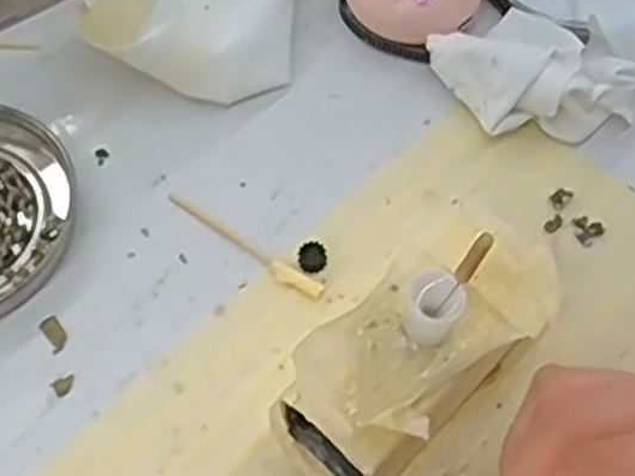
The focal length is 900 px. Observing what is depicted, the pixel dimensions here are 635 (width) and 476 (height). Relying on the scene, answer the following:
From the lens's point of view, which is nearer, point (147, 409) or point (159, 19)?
point (147, 409)

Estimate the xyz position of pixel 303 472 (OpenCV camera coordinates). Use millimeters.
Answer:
(-3, 63, 242)

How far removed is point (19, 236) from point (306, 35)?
0.122 metres

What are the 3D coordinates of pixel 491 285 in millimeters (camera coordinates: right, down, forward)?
(46, 12, 235)

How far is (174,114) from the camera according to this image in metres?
0.306

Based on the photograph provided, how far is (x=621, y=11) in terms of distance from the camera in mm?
324

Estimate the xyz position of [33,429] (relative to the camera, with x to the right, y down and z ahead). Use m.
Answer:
(-0.076, 0.051, 0.249)

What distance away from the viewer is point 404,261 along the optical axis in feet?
0.784

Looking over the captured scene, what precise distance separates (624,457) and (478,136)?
156 millimetres

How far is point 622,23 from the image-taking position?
12.68 inches

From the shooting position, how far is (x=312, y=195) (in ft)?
0.946

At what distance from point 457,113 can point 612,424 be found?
0.498 ft

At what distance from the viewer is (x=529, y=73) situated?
293 mm

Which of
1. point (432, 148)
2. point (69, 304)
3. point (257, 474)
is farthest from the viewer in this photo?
point (432, 148)

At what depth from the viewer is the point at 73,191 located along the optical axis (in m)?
0.288

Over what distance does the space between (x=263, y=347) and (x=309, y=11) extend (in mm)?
134

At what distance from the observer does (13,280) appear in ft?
0.891

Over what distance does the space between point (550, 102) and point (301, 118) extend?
0.084 metres

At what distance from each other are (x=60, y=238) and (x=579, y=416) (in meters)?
0.168

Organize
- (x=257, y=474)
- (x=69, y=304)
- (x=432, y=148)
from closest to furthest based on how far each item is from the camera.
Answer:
(x=257, y=474)
(x=69, y=304)
(x=432, y=148)

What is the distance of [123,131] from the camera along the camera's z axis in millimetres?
301

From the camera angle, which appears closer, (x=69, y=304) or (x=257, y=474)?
(x=257, y=474)

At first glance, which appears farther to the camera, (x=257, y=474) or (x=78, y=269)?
(x=78, y=269)
